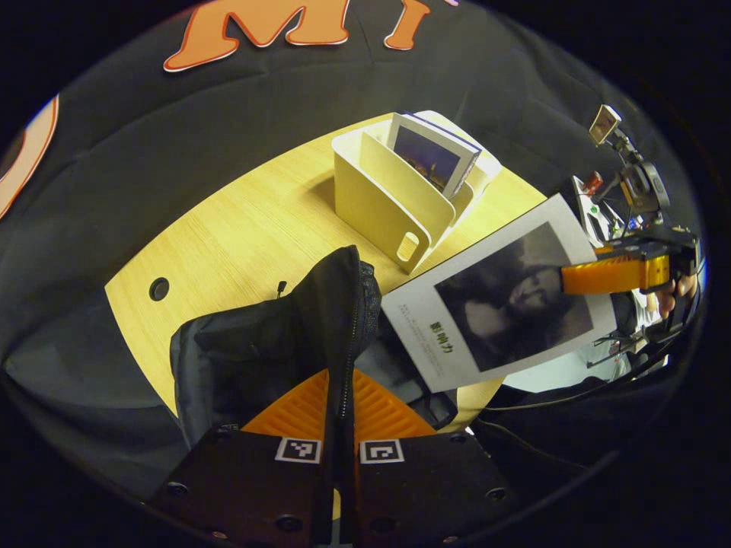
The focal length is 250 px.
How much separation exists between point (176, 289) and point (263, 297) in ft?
0.645

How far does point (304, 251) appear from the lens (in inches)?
17.91

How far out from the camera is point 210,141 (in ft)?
1.084

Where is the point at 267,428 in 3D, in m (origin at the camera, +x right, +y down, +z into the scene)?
(-0.037, 0.070, 0.073)

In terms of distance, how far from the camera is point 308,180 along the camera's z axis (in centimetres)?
53.4

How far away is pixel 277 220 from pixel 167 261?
26.9 centimetres

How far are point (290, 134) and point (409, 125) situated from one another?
1.068 ft

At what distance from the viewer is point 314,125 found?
53.2cm

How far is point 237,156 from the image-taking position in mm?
431

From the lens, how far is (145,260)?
385 millimetres

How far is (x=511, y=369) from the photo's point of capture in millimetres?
238

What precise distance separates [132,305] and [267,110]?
55.8 centimetres

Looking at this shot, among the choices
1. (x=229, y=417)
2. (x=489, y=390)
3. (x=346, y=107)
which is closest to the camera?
(x=229, y=417)

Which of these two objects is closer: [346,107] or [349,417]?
[349,417]

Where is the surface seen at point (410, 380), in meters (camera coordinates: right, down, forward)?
(0.072, 0.181, 0.334)

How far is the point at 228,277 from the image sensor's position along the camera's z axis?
1.338ft

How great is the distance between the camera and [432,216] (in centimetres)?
42.8

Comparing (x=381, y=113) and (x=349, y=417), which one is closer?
(x=349, y=417)

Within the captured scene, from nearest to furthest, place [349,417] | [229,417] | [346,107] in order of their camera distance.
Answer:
1. [349,417]
2. [229,417]
3. [346,107]

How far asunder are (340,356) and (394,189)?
1.284ft

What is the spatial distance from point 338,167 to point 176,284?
15.90 inches

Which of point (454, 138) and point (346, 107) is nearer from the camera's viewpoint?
point (454, 138)

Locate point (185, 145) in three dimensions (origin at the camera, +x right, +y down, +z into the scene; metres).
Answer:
(-0.312, -0.271, 0.289)
